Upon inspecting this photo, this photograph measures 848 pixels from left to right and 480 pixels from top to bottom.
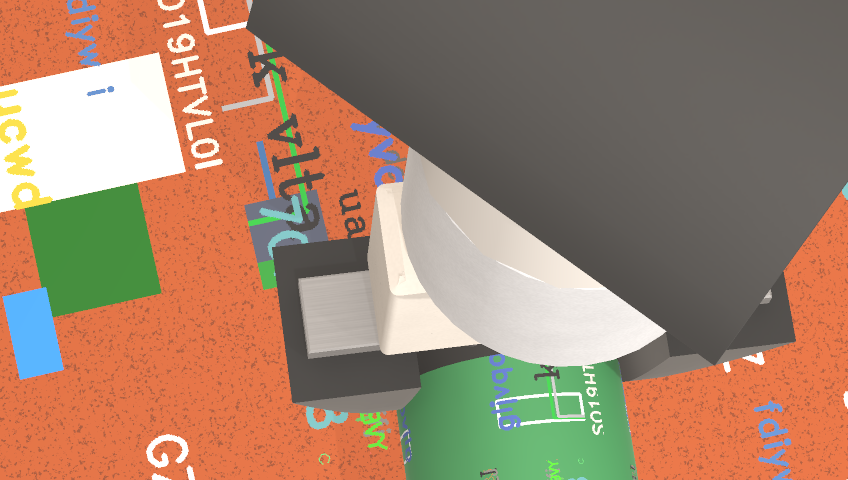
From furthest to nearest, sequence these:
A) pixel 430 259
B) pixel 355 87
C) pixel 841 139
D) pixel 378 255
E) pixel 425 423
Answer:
pixel 425 423 > pixel 378 255 > pixel 430 259 > pixel 355 87 > pixel 841 139

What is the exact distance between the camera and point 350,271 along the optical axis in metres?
0.761

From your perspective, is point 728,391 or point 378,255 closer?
point 378,255

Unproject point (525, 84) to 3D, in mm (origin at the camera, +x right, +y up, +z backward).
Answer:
(17, 26, -534)

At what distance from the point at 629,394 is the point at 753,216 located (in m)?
0.508

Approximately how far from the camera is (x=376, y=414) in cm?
102.7

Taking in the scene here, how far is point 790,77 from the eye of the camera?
20.51 inches

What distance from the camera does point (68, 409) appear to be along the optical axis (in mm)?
1024

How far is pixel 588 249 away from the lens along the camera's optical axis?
21.74 inches

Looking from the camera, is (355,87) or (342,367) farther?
(342,367)

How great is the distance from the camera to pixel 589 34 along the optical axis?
52.7 cm

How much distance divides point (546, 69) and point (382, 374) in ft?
0.766

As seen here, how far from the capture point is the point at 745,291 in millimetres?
535

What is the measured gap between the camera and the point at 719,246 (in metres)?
0.532

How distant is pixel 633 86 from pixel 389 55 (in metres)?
0.045

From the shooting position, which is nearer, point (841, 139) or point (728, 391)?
point (841, 139)

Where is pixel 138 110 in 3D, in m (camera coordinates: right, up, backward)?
(-0.094, 0.043, -1.046)

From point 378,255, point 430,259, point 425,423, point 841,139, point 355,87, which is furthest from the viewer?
point 425,423

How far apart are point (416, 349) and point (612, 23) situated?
0.753 feet

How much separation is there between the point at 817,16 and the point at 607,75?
1.41 inches

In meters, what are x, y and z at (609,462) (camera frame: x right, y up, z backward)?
(0.047, -0.057, -0.812)

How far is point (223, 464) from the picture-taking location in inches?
40.22

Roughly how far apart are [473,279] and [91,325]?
1.300 ft
